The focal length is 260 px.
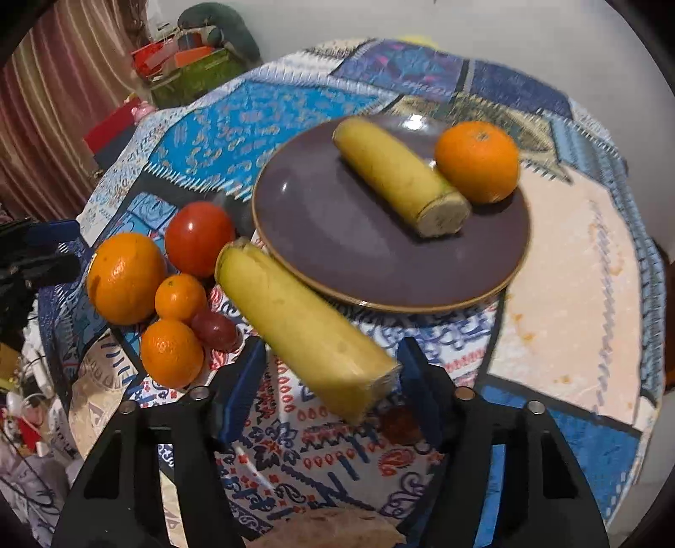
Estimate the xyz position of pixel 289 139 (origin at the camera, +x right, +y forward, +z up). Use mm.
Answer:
(-34, 197, 119)

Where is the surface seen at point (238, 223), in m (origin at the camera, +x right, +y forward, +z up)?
(-0.067, 0.180, 0.041)

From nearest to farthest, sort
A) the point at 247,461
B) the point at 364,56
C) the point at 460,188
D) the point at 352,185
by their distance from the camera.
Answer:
1. the point at 247,461
2. the point at 460,188
3. the point at 352,185
4. the point at 364,56

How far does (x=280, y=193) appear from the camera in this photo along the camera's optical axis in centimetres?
17.3

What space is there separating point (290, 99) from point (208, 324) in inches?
12.96

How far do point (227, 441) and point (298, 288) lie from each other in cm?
7.3

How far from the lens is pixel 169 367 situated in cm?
10.5

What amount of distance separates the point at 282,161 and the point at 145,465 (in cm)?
20.2

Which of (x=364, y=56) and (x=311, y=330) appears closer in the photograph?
(x=311, y=330)

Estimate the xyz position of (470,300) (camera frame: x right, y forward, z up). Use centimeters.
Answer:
(6.8, 11.3, -1.0)

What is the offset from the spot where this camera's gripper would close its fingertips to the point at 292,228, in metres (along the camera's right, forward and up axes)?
(-0.024, 0.030, 0.068)

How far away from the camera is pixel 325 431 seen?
0.106 meters

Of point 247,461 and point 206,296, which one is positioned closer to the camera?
point 247,461

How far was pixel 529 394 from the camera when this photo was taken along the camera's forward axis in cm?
10.2

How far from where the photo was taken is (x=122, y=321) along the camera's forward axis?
0.132 m

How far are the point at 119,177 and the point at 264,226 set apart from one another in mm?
291

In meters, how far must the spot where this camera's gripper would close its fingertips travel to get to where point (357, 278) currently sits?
0.040

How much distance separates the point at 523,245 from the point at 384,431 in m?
0.131

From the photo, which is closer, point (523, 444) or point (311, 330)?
point (523, 444)

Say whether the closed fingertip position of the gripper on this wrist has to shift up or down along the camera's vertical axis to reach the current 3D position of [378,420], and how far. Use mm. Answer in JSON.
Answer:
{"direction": "down", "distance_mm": 29}

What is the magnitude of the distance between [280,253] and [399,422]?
0.105 metres

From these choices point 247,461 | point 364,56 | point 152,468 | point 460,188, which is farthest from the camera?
point 364,56

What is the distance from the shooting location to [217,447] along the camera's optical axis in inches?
2.37

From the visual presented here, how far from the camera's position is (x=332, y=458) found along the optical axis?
0.099 meters

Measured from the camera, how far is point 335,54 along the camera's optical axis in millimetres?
346

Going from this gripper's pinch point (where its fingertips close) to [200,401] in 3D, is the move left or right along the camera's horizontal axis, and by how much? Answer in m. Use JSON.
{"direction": "left", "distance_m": 0.042}

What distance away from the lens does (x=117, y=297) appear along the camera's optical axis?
0.123 m
